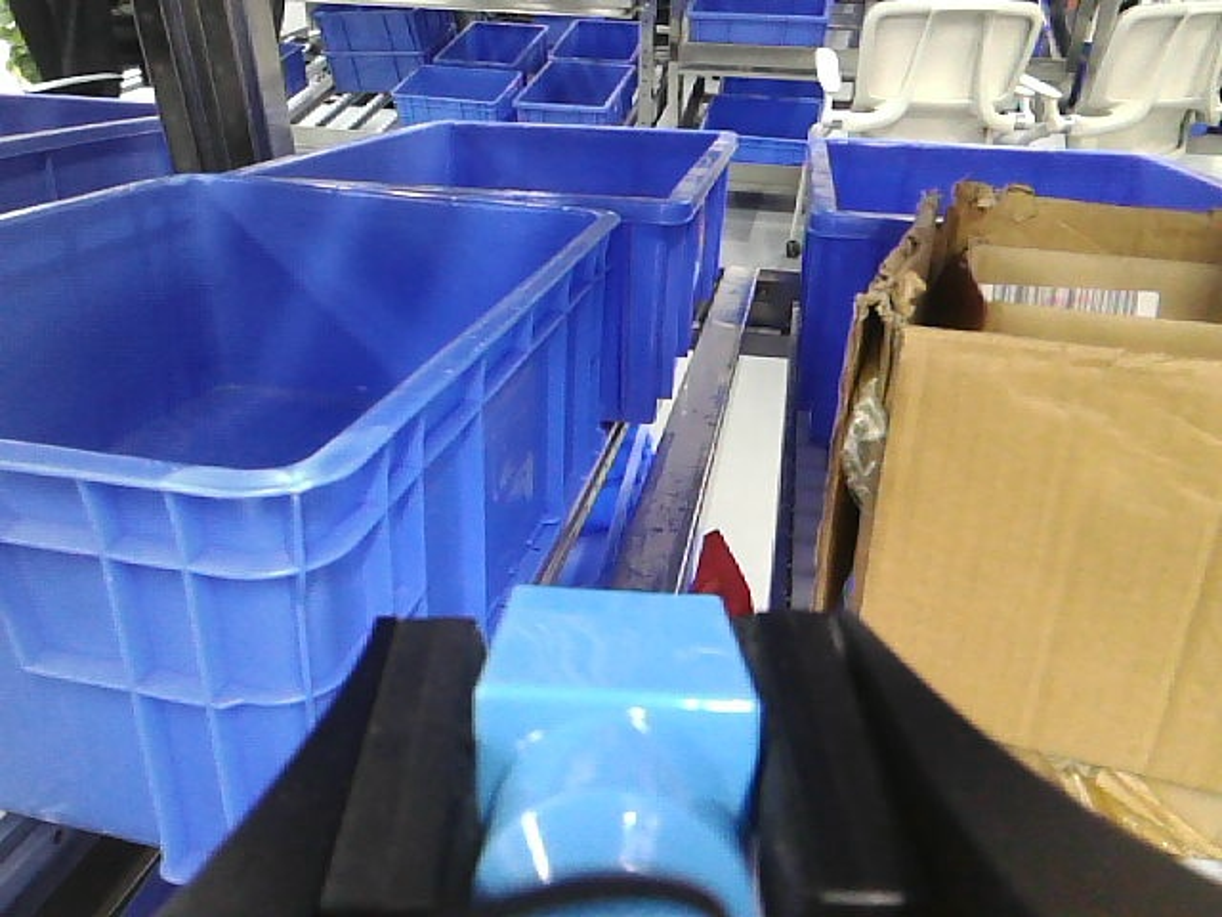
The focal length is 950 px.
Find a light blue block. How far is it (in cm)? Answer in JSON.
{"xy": [615, 738], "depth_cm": 9.5}
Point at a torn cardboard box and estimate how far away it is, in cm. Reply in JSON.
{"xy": [1043, 499], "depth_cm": 30.2}
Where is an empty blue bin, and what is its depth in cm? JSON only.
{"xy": [249, 440], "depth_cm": 65.8}
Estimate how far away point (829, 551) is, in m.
0.363
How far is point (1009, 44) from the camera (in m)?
2.120
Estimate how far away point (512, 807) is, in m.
0.090
